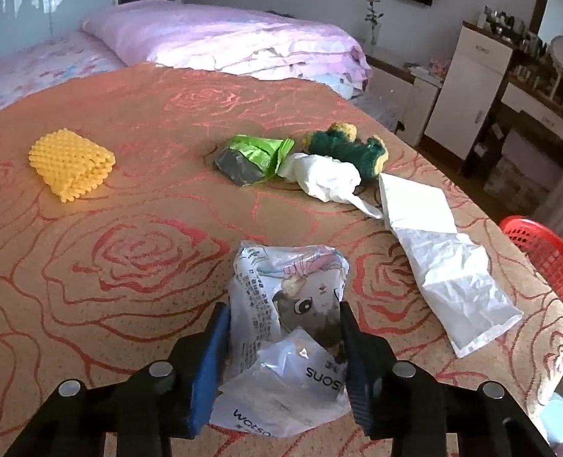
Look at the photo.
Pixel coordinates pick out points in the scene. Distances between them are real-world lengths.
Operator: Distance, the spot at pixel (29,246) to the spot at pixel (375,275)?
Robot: 20.6 cm.
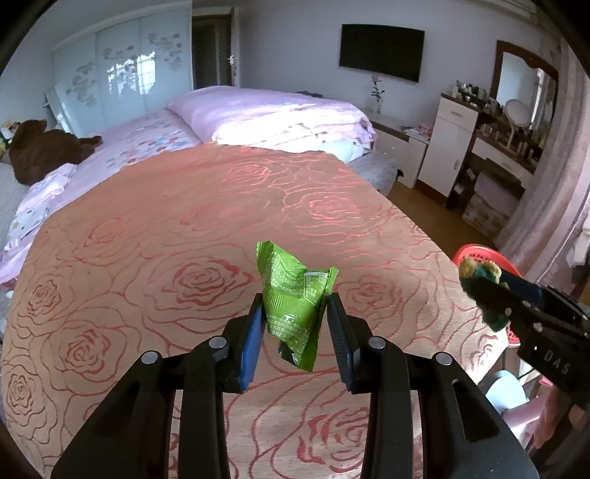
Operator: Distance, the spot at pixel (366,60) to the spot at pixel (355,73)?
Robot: 22.5 cm.
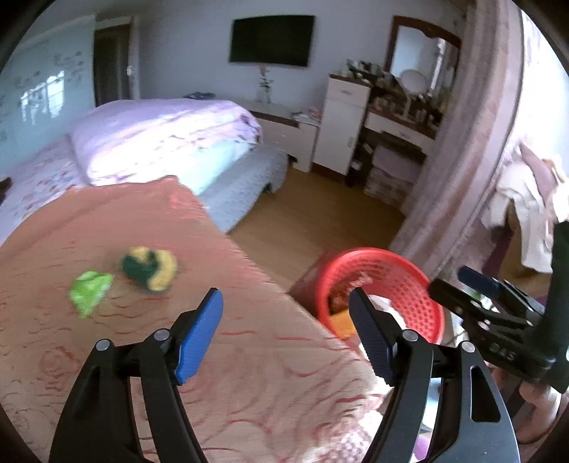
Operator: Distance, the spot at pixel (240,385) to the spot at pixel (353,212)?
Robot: 134.9 cm.
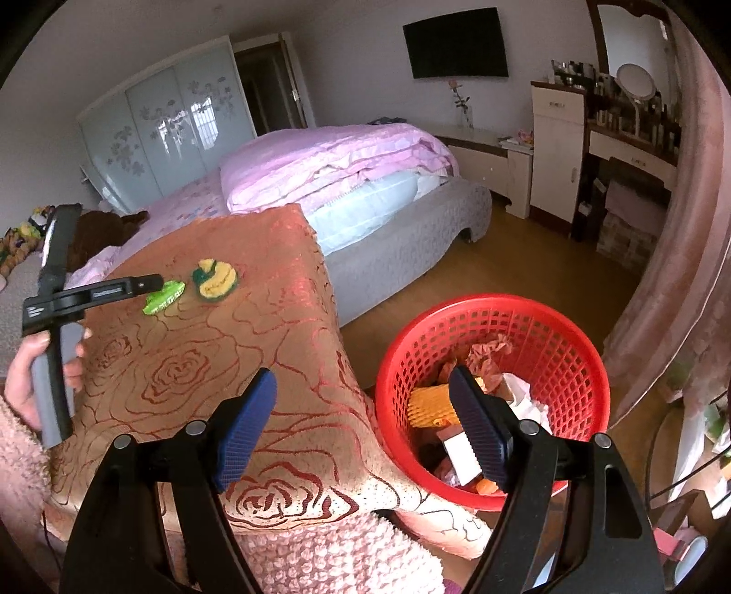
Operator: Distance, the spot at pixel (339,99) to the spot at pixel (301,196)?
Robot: 304.9 cm.
